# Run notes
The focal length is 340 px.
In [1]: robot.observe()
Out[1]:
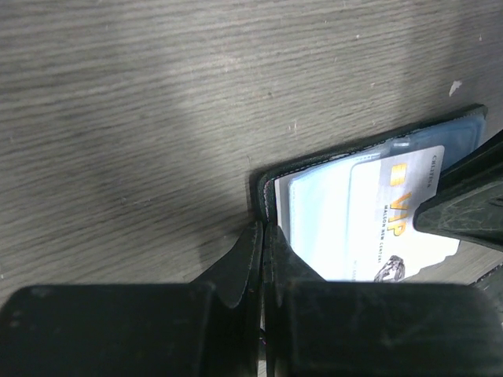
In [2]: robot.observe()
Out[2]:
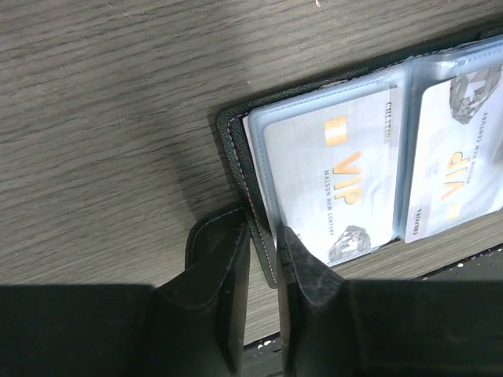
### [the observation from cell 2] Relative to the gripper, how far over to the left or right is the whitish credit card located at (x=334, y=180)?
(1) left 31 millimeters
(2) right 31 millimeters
(2) right 31 millimeters

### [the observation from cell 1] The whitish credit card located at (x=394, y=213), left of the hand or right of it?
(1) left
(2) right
(2) right

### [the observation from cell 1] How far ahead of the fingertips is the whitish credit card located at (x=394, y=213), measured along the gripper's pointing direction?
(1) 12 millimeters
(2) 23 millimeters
(2) 23 millimeters

